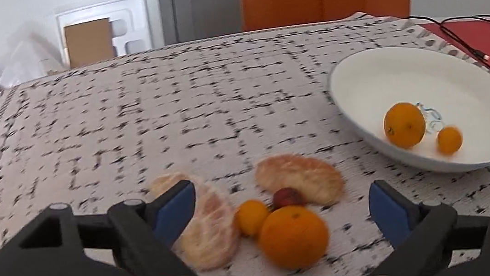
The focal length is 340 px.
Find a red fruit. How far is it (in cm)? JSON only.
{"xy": [286, 196], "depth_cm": 22.9}
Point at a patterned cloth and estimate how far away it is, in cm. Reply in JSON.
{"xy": [85, 139], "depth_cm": 29.9}
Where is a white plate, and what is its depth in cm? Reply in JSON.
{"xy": [456, 93], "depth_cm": 35.5}
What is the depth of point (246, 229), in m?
0.213
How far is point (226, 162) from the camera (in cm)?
28.2
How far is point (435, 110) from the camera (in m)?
0.340
